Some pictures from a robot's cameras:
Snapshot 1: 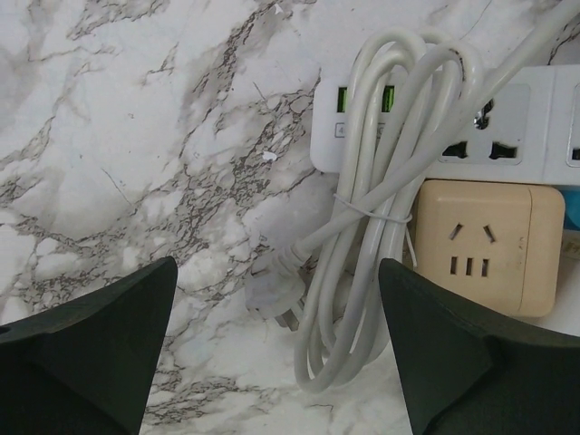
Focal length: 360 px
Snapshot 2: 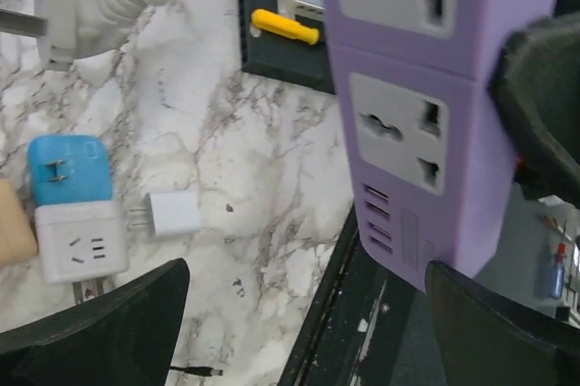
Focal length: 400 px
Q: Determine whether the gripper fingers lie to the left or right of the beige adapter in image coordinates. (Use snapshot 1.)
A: left
